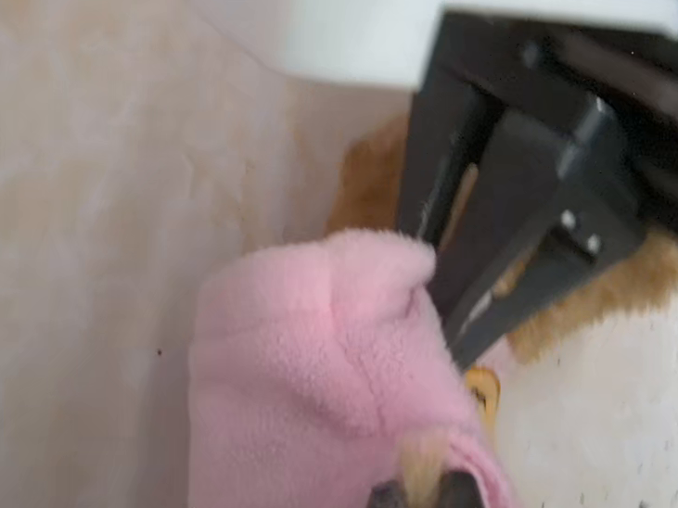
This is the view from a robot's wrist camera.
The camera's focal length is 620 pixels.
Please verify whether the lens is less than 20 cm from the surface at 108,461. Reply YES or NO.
NO
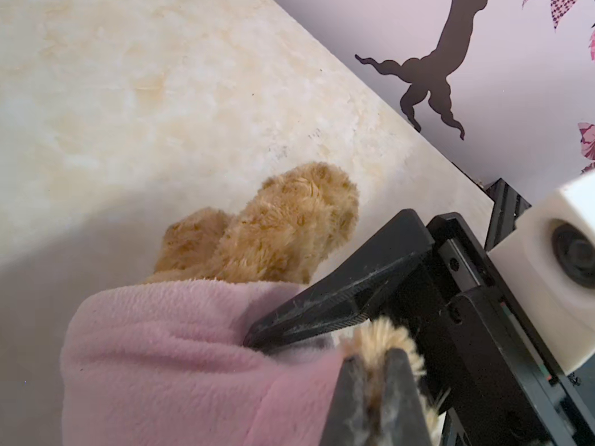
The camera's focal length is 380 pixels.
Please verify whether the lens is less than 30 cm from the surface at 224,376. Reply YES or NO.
YES
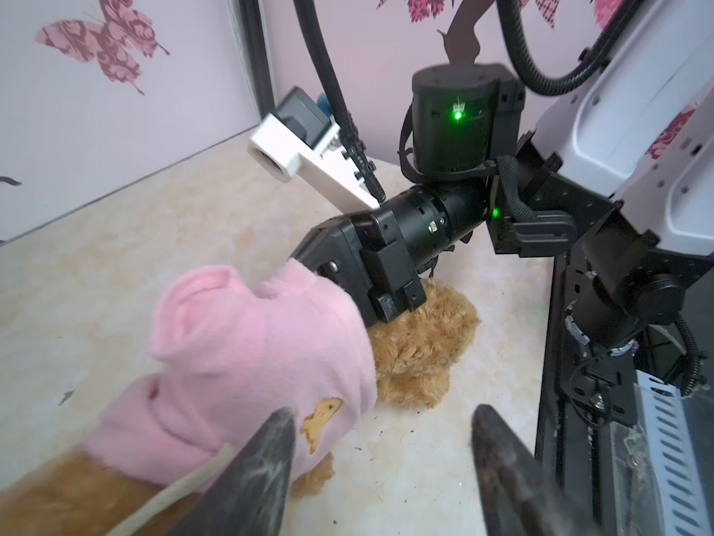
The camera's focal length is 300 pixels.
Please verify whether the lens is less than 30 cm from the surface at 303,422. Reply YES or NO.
YES
